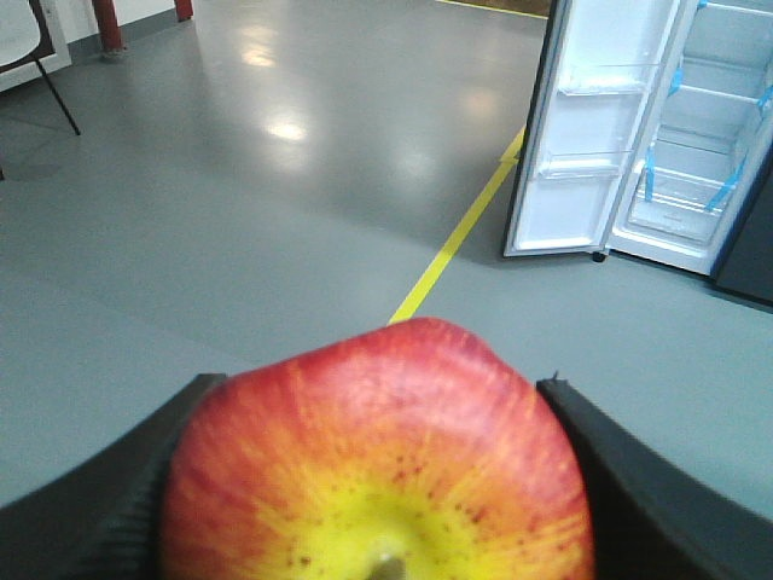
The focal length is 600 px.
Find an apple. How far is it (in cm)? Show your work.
Position in the image: (390, 452)
Edge pixels: (175, 449), (571, 449)
Size in the image = 571 − 175 = 396 px
Physical size ≈ 5.9 cm
Depth = focal length × physical size / size in the image = 600 × 5.9 / 396 = 8.9 cm
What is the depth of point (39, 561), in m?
0.063
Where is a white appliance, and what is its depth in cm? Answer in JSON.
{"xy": [647, 139], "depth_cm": 190.4}
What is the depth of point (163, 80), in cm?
330.7
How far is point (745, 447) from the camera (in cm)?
154.1
